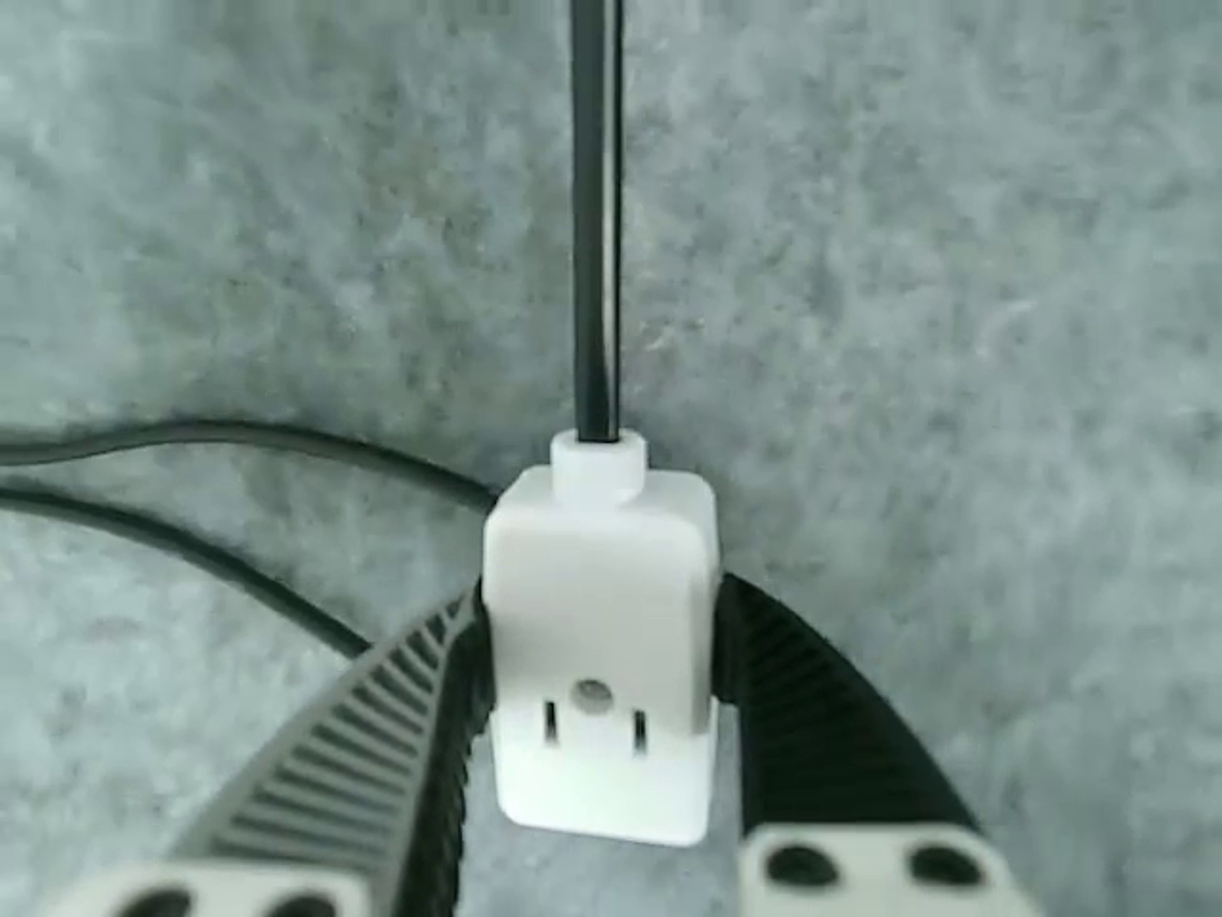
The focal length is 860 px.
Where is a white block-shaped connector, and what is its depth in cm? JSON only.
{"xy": [600, 543], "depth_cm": 10.8}
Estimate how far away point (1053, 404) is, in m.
0.13
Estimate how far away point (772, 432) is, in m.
0.14
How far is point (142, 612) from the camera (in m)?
0.16
